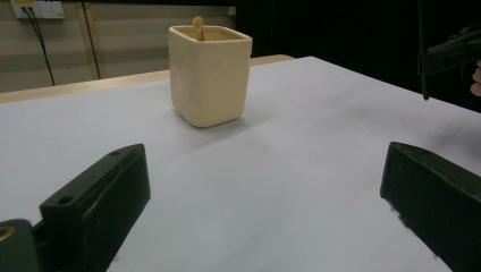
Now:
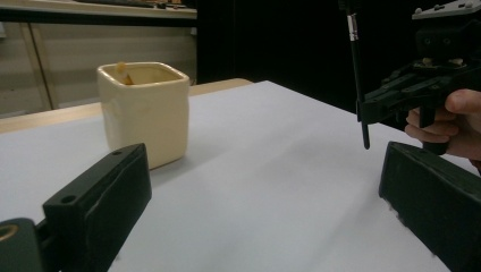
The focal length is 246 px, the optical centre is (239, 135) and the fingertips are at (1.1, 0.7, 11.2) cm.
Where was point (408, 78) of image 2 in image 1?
[477, 33]
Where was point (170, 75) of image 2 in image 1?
[233, 37]
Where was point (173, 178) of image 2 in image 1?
[231, 135]
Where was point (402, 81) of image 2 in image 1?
[470, 35]
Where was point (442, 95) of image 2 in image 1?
out of view
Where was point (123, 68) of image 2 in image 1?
[199, 22]
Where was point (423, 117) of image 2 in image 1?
out of view
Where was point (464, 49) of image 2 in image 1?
out of view
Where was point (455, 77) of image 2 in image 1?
out of view
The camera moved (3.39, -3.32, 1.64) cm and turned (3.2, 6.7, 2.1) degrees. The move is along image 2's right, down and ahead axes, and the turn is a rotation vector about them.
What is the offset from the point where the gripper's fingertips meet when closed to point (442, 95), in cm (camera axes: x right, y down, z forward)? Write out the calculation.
Same point in image 1: out of view, so can't triangulate
Depth by eye ~ 22.7 cm
Right of the camera ~ 18.9 cm
Down from the camera ~ -3.7 cm
Offset = (right, down, depth) - fingertips = (18.9, -3.7, 22.7) - (1.1, 0.7, 11.2) = (17.8, -4.4, 11.5) cm
Would closing now pinch that exact spot? no
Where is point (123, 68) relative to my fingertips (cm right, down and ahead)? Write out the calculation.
Same point in image 1: (199, 22)
Lens distortion: small
Corrected for the turn = (199, 22) rotated by (-3.2, -6.7, -2.1) degrees = (166, 38)
Parallax in x = 166 - 123 = 43 px
Pixels from centre = 166 - 239 = -73 px
Depth = (focal length * move right - pixels from centre * move ahead) / parallax = (246 * 3.39 - (-73) * 1.64) / 43 = (833.94 - (-119.72)) / 43 = 953.66 / 43 = 22.2 cm
Right of the camera = (x - centre x) * depth / focal length = (123 - 239) * 22.2 / 246 = -10.5 cm
Down from the camera = (y - centre y) * depth / focal length = (68 - 135) * 22.2 / 246 = -6.0 cm
Offset = (right, down, depth) - fingertips = (-10.5, -6.0, 22.2) - (1.1, 0.7, 11.2) = (-11.6, -6.7, 11.0) cm
Would closing now pinch that exact spot? no
